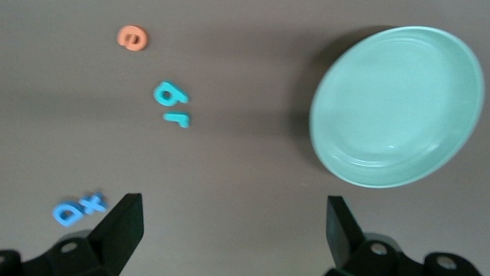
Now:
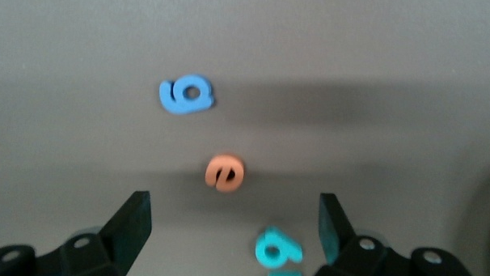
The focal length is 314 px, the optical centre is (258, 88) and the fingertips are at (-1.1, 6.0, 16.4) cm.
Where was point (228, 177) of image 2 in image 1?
[134, 41]
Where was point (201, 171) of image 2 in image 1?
[113, 34]
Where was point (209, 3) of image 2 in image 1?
out of view
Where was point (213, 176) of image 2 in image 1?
[123, 39]
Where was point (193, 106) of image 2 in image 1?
out of view
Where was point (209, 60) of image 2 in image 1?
out of view
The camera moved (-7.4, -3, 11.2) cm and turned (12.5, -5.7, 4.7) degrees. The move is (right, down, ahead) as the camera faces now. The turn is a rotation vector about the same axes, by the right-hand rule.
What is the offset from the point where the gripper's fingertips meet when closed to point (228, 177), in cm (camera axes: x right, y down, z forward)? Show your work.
In image 1: (134, 41)
Lens distortion: small
Without the rotation = (134, 41) rotated by (-12.5, 5.7, -4.7) degrees = (169, 119)
Disparity in x = 169 - 228 = -59 px
Pixels from centre = 169 - 258 = -89 px
Depth = (focal length * move right - pixels from centre * move ahead) / disparity = (314 * (-7.4) - (-89) * 11.2) / (-59) = (-2323.6 - (-996.8)) / (-59) = -1326.8 / (-59) = 22.5 cm
Right of the camera = (x - centre x) * depth / focal length = (228 - 258) * 22.5 / 314 = -2.1 cm
Down from the camera = (y - centre y) * depth / focal length = (177 - 88) * 22.5 / 314 = 6.4 cm
Offset = (right, down, depth) - fingertips = (-2.1, 6.4, 22.5) - (-1.1, 6.0, 16.4) = (-1.0, 0.4, 6.1) cm
Would the fingertips close on that exact spot? no
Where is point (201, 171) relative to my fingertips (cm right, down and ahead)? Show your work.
In image 1: (113, 34)
Lens distortion: small
Without the rotation = (113, 34) rotated by (-12.5, 5.7, -4.7) degrees = (150, 114)
Disparity in y = 114 - 171 = -57 px
Pixels from centre = 114 - 88 = 26 px
Depth = (focal length * move down - pixels from centre * move ahead) / disparity = (314 * (-3) - 26 * 11.2) / (-57) = (-942 - 291.2) / (-57) = -1233.2 / (-57) = 21.6 cm
Right of the camera = (x - centre x) * depth / focal length = (201 - 258) * 21.6 / 314 = -3.9 cm
Down from the camera = (y - centre y) * depth / focal length = (171 - 88) * 21.6 / 314 = 5.7 cm
Offset = (right, down, depth) - fingertips = (-3.9, 5.7, 21.6) - (-1.1, 6.0, 16.4) = (-2.8, -0.3, 5.2) cm
Would the fingertips close on that exact spot? no
